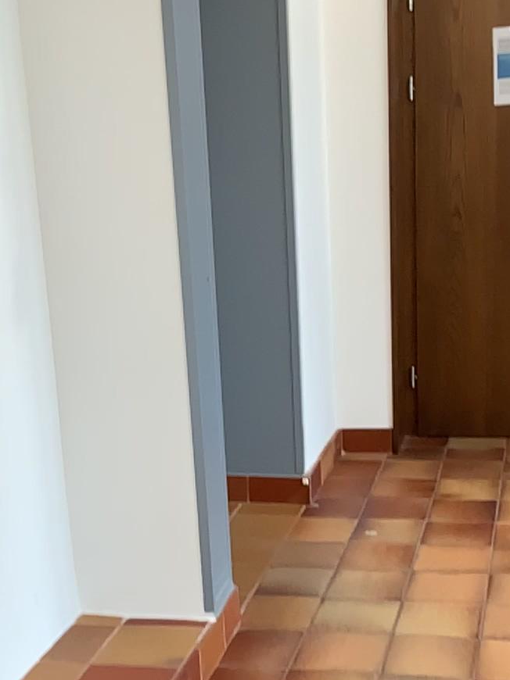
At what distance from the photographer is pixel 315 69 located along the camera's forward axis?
4677mm

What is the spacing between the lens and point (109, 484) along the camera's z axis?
342cm

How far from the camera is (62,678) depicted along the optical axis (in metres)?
3.13

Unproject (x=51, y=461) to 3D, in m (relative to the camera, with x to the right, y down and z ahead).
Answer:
(-0.55, 0.33, 3.36)

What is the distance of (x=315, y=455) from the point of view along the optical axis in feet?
16.1

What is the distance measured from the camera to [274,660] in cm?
340

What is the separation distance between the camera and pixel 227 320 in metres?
4.64

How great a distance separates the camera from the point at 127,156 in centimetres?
323

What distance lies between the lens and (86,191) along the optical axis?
324 cm

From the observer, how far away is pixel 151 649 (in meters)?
3.33
